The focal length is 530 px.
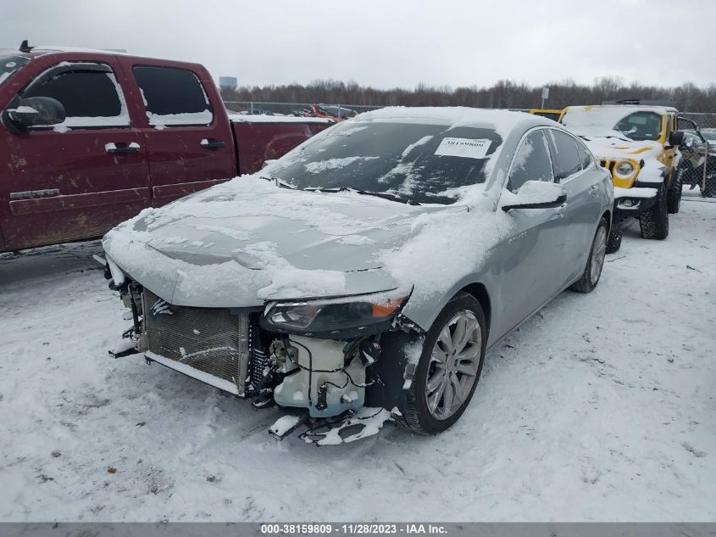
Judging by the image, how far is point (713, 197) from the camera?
10.5m

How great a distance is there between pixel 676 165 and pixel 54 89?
8.42 metres

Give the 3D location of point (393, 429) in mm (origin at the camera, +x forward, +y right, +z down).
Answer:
(2822, 189, 856)

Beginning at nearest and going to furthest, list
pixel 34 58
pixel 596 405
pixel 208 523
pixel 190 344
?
pixel 208 523 → pixel 190 344 → pixel 596 405 → pixel 34 58

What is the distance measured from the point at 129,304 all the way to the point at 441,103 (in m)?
39.2

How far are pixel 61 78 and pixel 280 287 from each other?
137 inches

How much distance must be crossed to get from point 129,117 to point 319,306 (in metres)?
3.52

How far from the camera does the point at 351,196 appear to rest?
3.21 m

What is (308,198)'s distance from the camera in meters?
3.19

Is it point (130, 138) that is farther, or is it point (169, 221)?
point (130, 138)

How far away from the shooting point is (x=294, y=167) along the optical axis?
3811mm

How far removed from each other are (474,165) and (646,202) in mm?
4770

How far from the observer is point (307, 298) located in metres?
2.18

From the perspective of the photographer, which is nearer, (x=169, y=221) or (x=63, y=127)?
(x=169, y=221)

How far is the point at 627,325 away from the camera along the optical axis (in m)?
4.39

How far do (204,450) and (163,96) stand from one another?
3760mm

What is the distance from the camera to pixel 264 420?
2.81 m

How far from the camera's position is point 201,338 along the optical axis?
8.15 feet

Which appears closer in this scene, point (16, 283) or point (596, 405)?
point (596, 405)

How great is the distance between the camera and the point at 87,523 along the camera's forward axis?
2105 mm

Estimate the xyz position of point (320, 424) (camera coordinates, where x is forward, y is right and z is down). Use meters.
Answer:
(2.39, -0.17, 0.70)

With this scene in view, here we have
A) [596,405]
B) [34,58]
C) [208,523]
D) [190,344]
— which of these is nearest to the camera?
[208,523]

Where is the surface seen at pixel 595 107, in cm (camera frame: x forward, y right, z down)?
(872, 390, -264)
